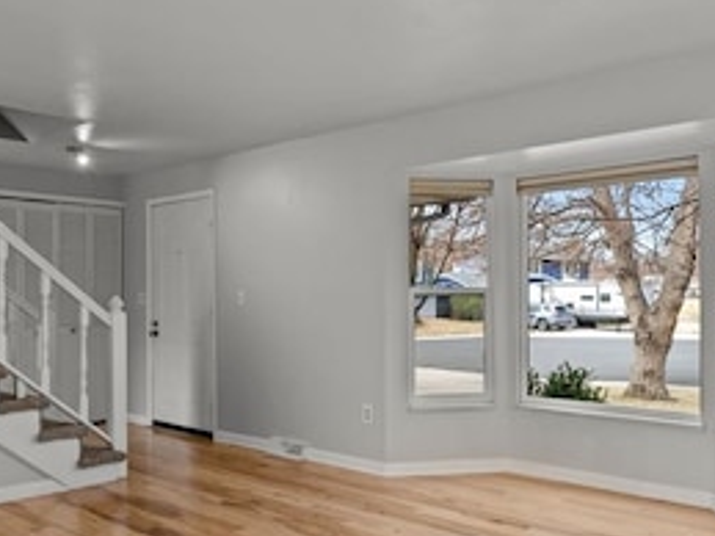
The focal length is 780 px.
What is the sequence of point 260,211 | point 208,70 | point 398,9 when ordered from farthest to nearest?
point 260,211
point 208,70
point 398,9

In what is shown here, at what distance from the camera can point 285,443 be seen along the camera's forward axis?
585 cm

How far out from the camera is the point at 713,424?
14.0 ft

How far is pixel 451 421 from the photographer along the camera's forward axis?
5228 millimetres

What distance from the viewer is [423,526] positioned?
4031mm

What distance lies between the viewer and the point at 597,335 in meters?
4.95

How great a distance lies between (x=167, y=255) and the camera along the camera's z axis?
7156 millimetres

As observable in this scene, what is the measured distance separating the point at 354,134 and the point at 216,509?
2614 mm

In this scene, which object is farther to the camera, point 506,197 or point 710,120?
point 506,197

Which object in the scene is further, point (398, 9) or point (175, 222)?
point (175, 222)

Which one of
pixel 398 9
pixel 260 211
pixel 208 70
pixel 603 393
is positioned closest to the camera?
pixel 398 9

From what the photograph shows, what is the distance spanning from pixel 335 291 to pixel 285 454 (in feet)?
4.34

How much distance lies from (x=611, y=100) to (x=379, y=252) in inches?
71.7

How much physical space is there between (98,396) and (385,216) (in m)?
3.56

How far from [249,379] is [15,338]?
208 centimetres

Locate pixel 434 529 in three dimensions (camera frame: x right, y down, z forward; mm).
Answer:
(410, 1346, 3981)

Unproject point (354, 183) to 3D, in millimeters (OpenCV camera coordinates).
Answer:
(0, -576, 5412)

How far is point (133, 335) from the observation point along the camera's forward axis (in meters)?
7.41

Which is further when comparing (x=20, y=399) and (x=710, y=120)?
(x=20, y=399)

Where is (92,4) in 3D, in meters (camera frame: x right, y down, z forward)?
(-1.06, -1.07, 3.27)

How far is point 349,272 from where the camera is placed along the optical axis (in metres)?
5.42

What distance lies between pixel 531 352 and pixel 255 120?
2.41m

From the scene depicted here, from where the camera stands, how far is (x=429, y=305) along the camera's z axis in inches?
210
